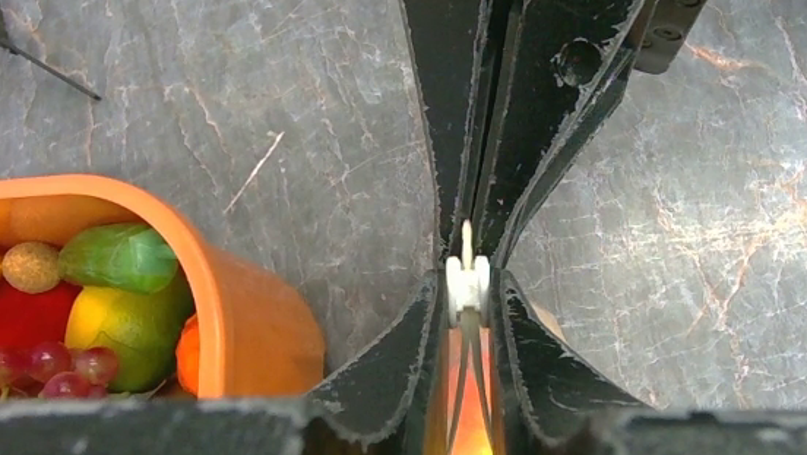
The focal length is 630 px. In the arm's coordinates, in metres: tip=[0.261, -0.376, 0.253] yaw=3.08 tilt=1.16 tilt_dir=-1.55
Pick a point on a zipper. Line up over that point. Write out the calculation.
Zipper: at (468, 288)
Going straight down, the gripper lands at: (550, 342)
Offset right in the picture ≈ 0.002 m
Offset up in the picture ≈ -0.002 m
Picture right, in the arm's axes = (cos(yaw), sin(yaw)) = (cos(3.08), sin(3.08)) = (-0.998, 0.062)
Picture up, in the arm's axes = (-sin(yaw), cos(yaw)) = (-0.062, -0.998)
Move = offset right · picture right + offset up · picture up = 0.002 · (-0.998, 0.062) + (-0.002) · (-0.062, -0.998) = (-0.002, 0.002) m
Goal = tip + move = (0.261, -0.376) + (-0.002, 0.002) = (0.259, -0.374) m
Distance to move = √((-0.002)² + 0.002²) = 0.003 m
Lined up before the move (within 0.02 m)? 0.003 < 0.02, so yes
